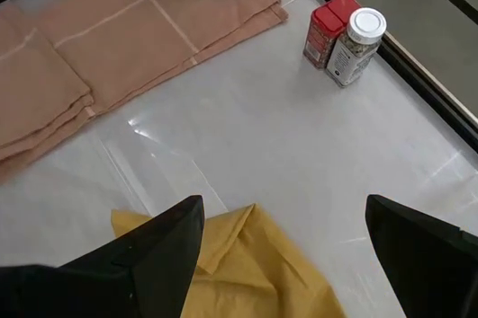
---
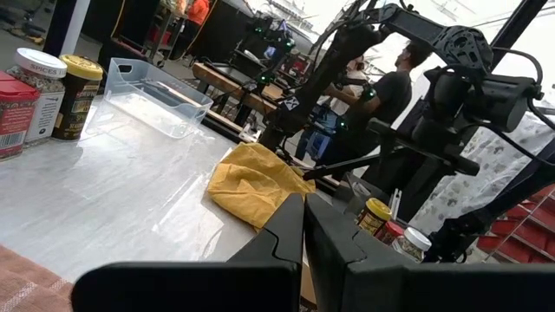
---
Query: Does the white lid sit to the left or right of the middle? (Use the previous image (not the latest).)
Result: Right.
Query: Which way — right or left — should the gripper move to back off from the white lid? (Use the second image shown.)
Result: Left.
